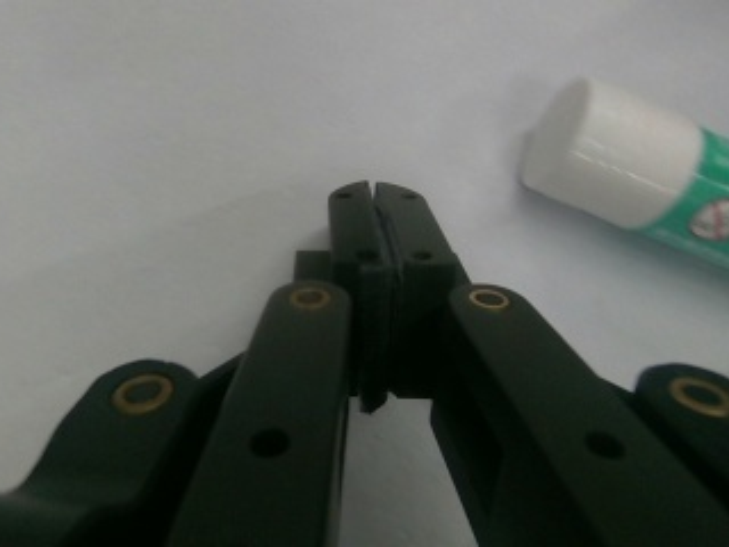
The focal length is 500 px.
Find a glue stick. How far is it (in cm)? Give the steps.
Position in the image: (623, 158)
Edge pixels: (665, 240), (710, 133)
Size in the image = sqrt((710 - 665)**2 + (240 - 133)**2) = 116 px
Physical size ~ 2.3 cm
Distance = focal length * physical size / size in the image = 500 * 2.3 / 116 = 9.9 cm
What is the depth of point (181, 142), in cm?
10.8
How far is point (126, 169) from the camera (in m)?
0.105
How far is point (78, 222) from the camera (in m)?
0.102
